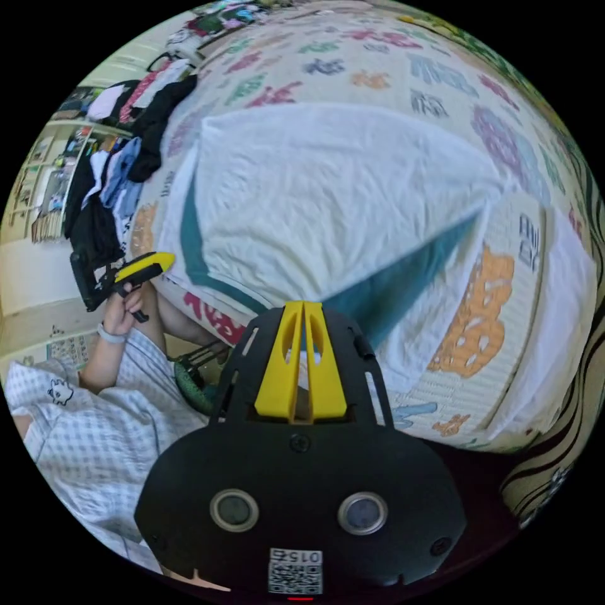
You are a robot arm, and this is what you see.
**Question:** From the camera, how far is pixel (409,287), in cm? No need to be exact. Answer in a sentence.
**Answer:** In this image, the depth of pixel (409,287) is roughly 16 cm.

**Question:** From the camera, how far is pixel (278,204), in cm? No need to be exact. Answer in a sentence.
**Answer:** In this image, the depth of pixel (278,204) is roughly 20 cm.

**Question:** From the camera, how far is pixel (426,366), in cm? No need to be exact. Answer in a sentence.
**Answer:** In this image, the depth of pixel (426,366) is roughly 18 cm.

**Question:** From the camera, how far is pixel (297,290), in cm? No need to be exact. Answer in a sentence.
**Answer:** In this image, the depth of pixel (297,290) is roughly 21 cm.

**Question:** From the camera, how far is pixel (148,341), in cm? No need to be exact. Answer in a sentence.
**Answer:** In this image, the depth of pixel (148,341) is roughly 34 cm.

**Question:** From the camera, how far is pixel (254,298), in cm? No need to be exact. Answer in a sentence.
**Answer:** In this image, the depth of pixel (254,298) is roughly 23 cm.

